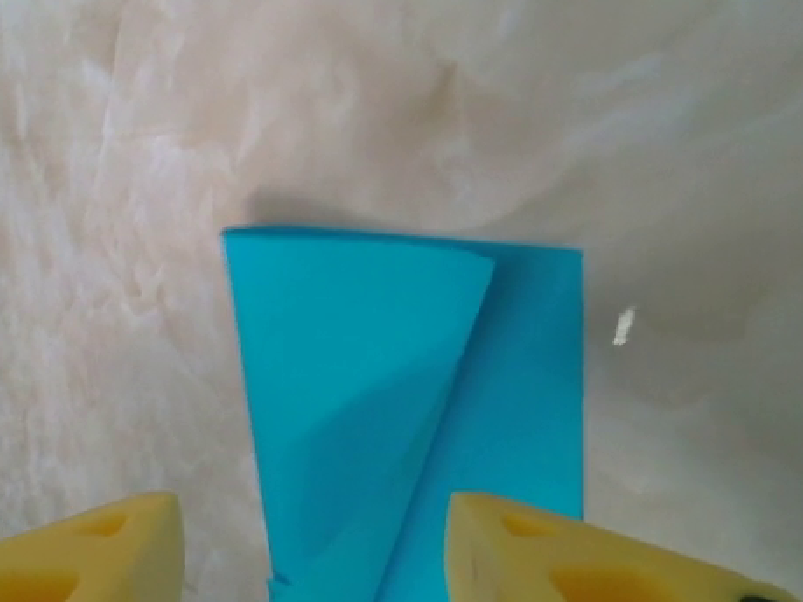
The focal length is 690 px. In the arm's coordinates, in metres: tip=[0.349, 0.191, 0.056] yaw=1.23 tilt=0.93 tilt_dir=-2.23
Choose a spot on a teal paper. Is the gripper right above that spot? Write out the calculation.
Teal paper: at (413, 363)
Where the gripper would land: (521, 432)
Gap right in the image ≈ -0.024 m
Gap up in the image ≈ 0.006 m
Image right, in the arm's axes = (cos(yaw), sin(yaw)) = (cos(1.23), sin(1.23)) = (0.334, 0.942)
Image up, in the arm's axes = (-sin(yaw), cos(yaw)) = (-0.942, 0.334)
Move = gap right * image right + gap up * image up = -0.024 * (0.334, 0.942) + 0.006 * (-0.942, 0.334) = (-0.014, -0.021) m
Target = tip + move = (0.349, 0.191) + (-0.014, -0.021) = (0.335, 0.170) m
Distance to move = sqrt((-0.014)^2 + (-0.021)^2) = 0.025 m
Lined up (within 0.02 m)? 0.025 >= 0.02, so no
